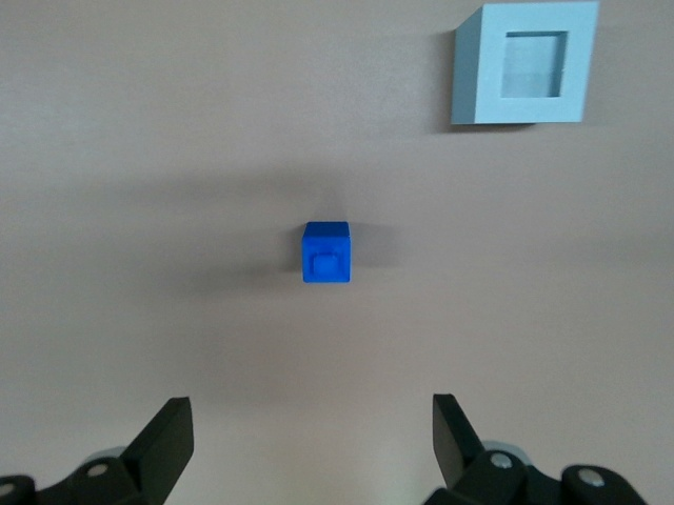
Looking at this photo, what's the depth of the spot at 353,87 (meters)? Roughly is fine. 0.40 m
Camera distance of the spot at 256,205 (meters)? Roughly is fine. 0.44 m
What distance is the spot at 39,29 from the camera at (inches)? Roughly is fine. 15 in
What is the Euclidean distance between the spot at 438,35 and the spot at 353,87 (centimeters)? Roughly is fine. 10 cm
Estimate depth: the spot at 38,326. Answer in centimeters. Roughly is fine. 48 cm
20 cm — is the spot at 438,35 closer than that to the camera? No
